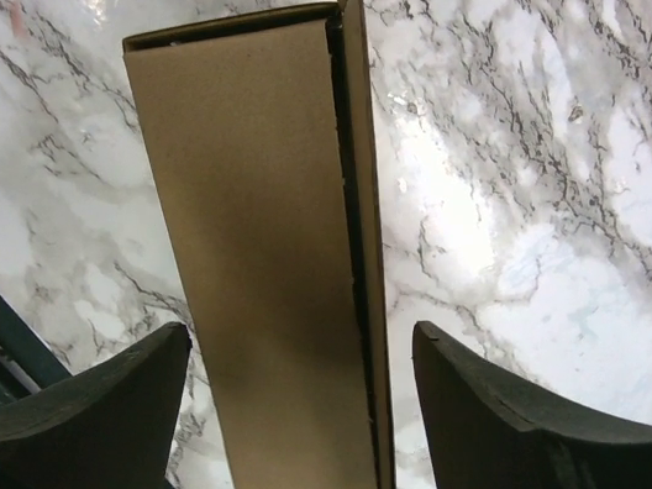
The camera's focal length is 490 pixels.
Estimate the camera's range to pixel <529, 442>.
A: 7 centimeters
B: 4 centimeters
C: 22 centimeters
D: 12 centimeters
A: 7 centimeters
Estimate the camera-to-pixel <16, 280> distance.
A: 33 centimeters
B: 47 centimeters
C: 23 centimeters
C: 23 centimeters
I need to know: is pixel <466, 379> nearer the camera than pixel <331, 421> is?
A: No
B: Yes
B: Yes
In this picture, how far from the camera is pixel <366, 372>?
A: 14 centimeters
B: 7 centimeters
A: 14 centimeters
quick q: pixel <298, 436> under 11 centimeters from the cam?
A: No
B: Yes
A: No
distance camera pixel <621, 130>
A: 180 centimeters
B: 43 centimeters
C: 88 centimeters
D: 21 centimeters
D: 21 centimeters
